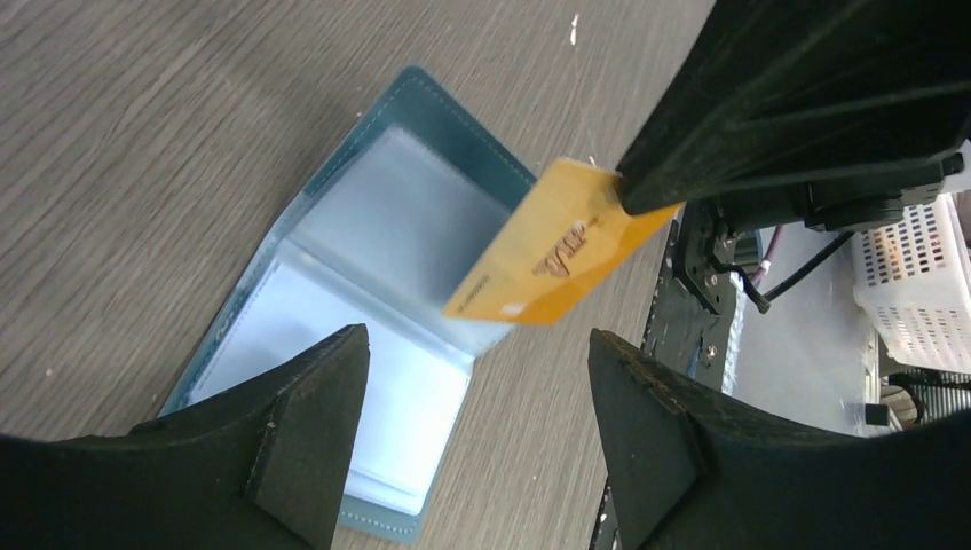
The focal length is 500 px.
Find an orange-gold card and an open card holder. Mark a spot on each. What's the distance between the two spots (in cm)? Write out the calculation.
Orange-gold card: pixel (560, 243), depth ≈ 16.4 cm
Open card holder: pixel (366, 264), depth ≈ 18.2 cm
Offset in the image plane ≈ 6.9 cm
Depth offset = 18.2 − 16.4 = 1.8 cm
Straight-line distance = √(offset in the image plane² + depth offset²) = √(6.9² + 1.8²) = 7.1 cm
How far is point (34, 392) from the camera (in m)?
0.131
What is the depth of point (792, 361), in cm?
51.4
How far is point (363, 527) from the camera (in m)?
0.185
